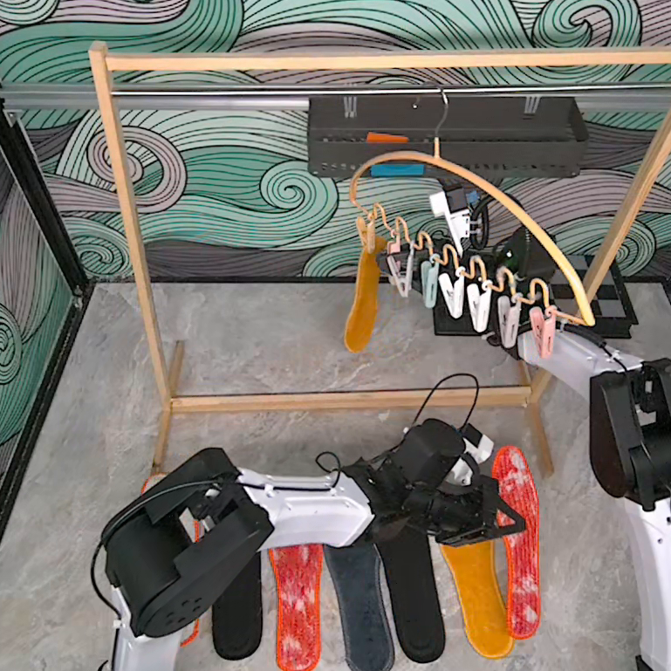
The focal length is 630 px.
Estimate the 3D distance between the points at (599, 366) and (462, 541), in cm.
27.8
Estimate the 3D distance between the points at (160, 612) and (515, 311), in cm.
45.6
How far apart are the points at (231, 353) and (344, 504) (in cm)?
55.7
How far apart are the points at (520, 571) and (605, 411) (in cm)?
28.9
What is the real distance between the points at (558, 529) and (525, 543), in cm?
12.6
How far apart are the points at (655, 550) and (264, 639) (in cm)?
48.8
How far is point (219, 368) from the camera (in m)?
1.10
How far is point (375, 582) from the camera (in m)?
0.86
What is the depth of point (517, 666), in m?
0.80
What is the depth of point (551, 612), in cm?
84.3
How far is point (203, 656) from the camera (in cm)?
80.8
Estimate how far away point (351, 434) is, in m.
1.03
